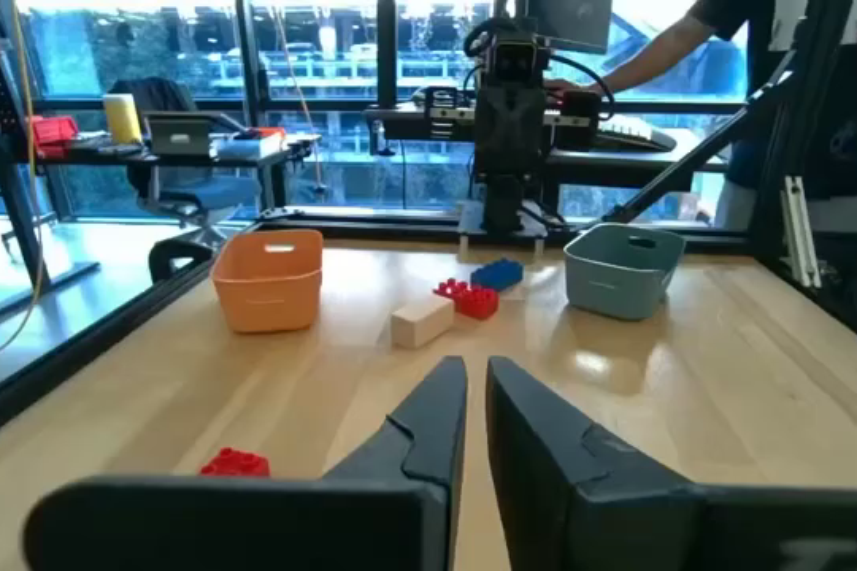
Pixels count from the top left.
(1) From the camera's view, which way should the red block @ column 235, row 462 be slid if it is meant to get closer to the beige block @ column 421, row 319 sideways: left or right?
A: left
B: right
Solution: B
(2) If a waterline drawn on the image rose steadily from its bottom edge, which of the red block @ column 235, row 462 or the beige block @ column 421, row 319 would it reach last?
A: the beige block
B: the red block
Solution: A
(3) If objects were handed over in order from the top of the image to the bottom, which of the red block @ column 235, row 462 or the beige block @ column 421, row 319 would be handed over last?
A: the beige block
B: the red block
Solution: B
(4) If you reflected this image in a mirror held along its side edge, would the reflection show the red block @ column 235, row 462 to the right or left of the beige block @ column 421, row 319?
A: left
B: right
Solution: B
